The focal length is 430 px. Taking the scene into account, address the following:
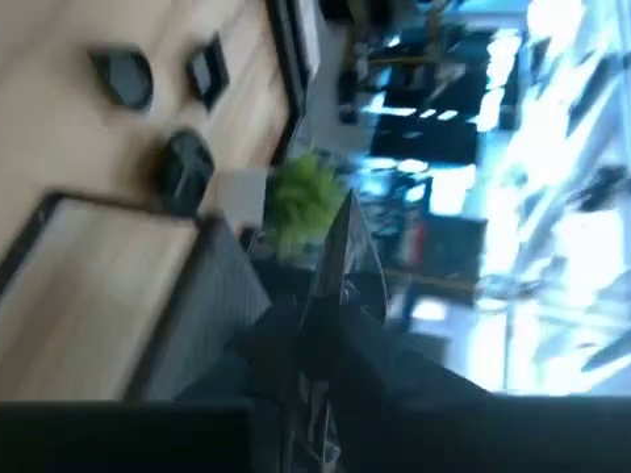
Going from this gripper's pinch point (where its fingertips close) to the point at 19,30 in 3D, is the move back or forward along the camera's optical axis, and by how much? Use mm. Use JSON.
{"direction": "forward", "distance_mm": 129}

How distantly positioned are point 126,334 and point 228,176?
0.729ft

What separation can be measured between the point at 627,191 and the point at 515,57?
1.479 meters

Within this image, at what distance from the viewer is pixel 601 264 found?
3.244 m

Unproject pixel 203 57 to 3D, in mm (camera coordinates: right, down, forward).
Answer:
(-115, -183, 426)

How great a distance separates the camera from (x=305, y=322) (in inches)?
3.87

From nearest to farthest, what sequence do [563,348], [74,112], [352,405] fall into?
1. [352,405]
2. [74,112]
3. [563,348]

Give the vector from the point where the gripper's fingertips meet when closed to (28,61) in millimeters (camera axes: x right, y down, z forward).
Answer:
(-178, -129, 138)

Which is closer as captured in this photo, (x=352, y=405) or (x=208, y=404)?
(x=208, y=404)

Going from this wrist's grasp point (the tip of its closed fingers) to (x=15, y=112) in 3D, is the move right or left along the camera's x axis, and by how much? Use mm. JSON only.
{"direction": "left", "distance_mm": 185}

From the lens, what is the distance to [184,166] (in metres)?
0.393

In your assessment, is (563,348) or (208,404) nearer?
(208,404)

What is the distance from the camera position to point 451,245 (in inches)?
142.60

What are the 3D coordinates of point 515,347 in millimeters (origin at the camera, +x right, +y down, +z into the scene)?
(1485, 830, 3328)

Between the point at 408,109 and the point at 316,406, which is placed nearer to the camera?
the point at 316,406

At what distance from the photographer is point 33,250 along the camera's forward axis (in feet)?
0.898

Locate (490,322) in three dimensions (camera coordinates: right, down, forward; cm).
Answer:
(134.1, 66.4, 342.4)

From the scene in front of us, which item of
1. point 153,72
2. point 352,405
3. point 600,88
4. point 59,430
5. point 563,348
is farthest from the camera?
point 600,88

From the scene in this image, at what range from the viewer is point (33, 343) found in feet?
0.941

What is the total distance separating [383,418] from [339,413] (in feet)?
0.087

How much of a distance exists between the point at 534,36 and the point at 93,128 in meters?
4.400

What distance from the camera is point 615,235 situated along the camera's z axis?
10.587 ft

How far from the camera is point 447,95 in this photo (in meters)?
3.976

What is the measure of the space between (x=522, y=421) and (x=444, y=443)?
0.049 feet

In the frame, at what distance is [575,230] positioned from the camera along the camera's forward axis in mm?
3378

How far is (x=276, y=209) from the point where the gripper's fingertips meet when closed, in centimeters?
39.3

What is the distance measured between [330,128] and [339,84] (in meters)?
0.465
